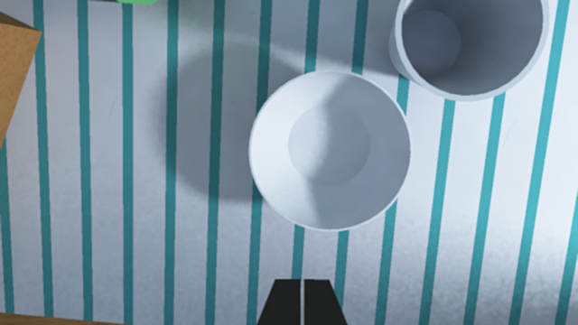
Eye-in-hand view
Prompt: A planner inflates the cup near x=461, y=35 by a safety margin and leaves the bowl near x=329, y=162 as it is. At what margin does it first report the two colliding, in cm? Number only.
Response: 1.4

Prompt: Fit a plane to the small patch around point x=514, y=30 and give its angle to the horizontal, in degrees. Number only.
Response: 83

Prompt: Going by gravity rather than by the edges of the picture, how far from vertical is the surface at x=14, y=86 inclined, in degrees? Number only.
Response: 0

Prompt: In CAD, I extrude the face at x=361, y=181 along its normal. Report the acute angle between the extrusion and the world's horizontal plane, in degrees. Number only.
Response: 43

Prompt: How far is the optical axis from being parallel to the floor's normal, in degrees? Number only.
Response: 10

